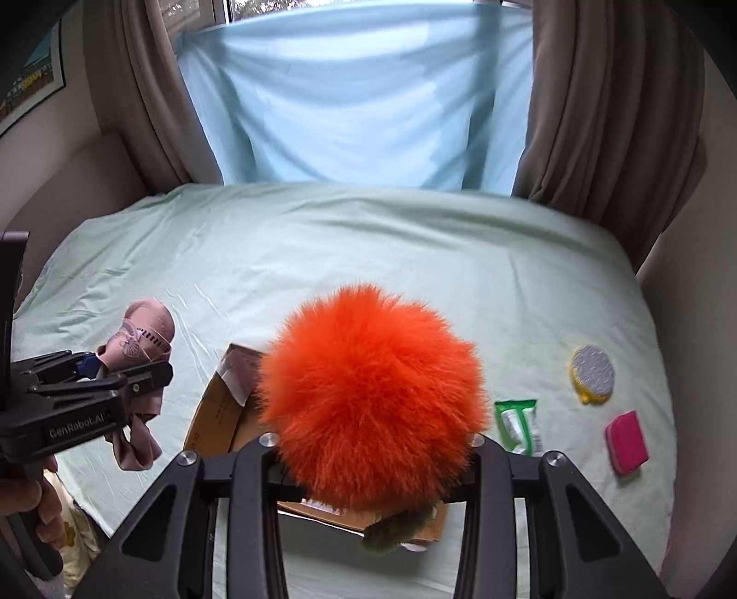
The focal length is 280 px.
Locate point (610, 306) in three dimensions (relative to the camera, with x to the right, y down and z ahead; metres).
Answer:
(0.487, -0.017, 0.422)

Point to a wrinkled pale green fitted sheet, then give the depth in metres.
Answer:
(368, 258), 0.532 metres

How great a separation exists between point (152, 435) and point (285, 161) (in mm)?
938

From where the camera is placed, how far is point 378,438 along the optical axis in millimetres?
65

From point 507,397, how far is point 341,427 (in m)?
0.361

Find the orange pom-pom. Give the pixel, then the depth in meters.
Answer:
(373, 396), 0.070 meters

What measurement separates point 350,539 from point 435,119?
3.136 feet

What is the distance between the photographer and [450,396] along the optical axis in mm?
71

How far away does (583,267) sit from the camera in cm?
48.0

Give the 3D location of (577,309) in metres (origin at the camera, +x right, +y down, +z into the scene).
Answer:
(0.387, -0.010, 0.428)

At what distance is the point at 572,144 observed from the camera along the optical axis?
0.436 meters

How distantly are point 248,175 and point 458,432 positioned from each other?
119.6 centimetres

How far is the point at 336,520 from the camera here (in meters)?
0.217

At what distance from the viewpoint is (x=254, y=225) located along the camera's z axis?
2.069 ft

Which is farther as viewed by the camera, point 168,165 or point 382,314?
point 168,165

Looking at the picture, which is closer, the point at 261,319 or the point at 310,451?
the point at 310,451

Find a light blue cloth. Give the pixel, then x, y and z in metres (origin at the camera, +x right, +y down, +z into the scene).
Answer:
[359,91], at (-0.030, -0.646, 0.640)

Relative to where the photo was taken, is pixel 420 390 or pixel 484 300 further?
pixel 484 300

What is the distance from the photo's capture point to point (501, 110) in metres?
0.588

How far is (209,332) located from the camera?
45.3 cm
